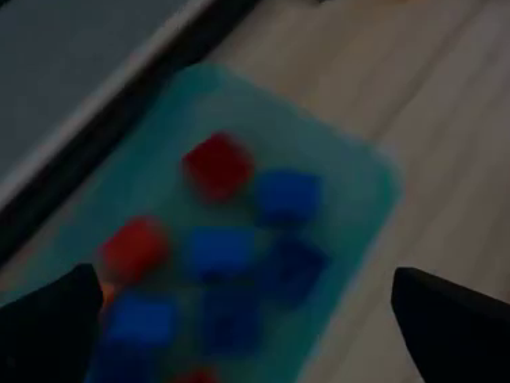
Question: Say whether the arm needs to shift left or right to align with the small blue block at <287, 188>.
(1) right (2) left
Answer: (1) right

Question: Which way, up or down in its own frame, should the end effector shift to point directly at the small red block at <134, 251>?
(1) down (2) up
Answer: (1) down

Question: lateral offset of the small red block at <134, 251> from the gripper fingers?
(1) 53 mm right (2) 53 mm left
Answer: (2) 53 mm left

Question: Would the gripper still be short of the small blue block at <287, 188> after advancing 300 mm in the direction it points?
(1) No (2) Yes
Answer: (1) No

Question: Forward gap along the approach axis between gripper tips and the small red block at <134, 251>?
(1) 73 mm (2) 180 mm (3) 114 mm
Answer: (3) 114 mm

